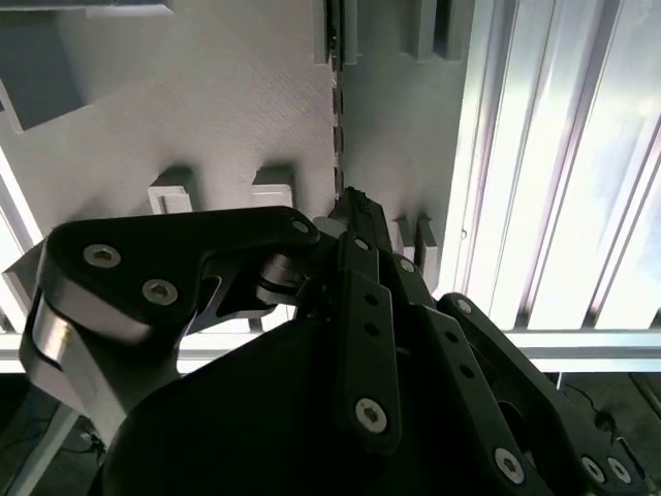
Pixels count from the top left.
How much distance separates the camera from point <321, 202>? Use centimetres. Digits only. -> 19.5
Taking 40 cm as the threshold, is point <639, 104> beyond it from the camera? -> no
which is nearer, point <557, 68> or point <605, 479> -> point <605, 479>
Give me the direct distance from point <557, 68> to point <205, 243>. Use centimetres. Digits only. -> 16.1
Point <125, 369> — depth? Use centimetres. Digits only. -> 7.2
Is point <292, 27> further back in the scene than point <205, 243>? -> yes
